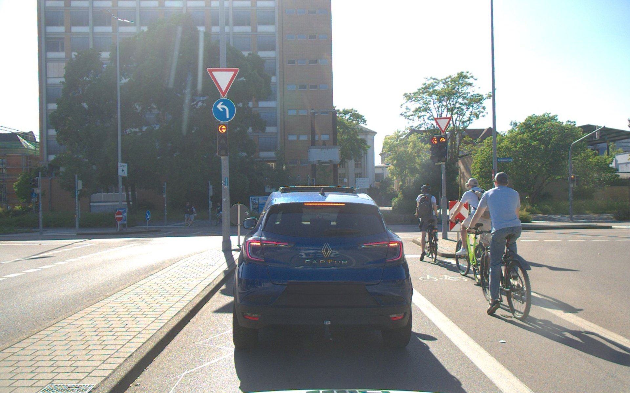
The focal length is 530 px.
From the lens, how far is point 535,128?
44669mm

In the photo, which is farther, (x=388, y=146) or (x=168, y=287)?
(x=388, y=146)

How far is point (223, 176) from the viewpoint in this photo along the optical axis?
183 ft

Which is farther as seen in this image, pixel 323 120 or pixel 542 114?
pixel 323 120

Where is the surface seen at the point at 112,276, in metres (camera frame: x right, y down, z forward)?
(-4.04, 1.55, 10.31)

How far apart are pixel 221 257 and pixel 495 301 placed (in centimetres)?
670

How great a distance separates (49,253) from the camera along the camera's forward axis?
16.5 meters

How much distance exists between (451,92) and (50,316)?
62744mm

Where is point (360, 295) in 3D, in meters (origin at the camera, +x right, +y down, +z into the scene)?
(0.36, 0.89, 4.82)

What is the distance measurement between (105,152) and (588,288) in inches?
1893

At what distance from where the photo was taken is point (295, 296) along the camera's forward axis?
4840 millimetres

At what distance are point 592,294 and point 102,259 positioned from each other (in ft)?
36.9

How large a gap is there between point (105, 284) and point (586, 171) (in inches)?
1749

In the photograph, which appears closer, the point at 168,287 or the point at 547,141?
the point at 168,287

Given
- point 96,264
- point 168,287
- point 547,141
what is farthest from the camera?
point 547,141

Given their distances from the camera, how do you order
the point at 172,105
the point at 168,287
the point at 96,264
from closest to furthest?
the point at 168,287 < the point at 96,264 < the point at 172,105

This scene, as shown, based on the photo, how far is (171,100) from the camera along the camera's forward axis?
51.0 m

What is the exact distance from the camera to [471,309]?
722 cm

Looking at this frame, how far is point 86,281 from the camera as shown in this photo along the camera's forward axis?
9.86 metres

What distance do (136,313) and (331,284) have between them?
284cm

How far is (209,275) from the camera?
9500 millimetres

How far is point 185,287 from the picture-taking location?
812 cm

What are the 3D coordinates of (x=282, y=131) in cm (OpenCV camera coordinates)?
(-566, -883, 7945)
